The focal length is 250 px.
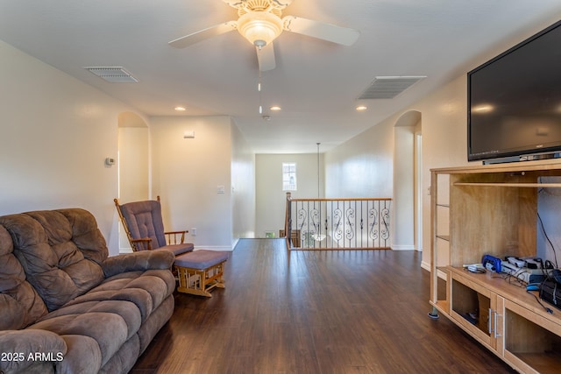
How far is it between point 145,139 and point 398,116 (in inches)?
178

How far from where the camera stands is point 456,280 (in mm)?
2152

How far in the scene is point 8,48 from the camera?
2225mm

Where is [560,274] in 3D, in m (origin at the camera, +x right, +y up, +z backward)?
(1.78, -0.56, -1.60)

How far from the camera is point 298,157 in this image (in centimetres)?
1093

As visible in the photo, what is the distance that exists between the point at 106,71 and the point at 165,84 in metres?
0.59

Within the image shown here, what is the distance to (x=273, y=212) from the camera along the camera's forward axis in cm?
1088

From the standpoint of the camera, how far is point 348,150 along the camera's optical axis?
754 cm

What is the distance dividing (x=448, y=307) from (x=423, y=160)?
2.14 metres

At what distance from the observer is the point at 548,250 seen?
6.69 feet

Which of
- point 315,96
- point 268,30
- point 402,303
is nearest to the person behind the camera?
point 268,30

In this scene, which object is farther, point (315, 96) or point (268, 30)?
point (315, 96)

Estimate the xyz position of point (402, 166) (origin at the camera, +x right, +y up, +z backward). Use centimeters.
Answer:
(224, 37, -463)

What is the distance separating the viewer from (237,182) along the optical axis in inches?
218

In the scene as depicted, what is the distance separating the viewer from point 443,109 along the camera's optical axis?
319cm

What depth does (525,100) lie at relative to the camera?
1.86 meters

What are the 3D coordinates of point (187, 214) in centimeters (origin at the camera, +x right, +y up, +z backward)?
(-174, -51, -471)

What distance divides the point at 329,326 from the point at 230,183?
3.14 metres

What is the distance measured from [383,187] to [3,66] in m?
5.52

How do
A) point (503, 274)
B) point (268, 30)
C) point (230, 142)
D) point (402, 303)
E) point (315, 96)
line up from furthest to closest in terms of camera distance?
point (230, 142) > point (315, 96) > point (402, 303) > point (503, 274) > point (268, 30)

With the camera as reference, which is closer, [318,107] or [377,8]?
[377,8]

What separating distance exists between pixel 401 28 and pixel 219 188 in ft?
12.0
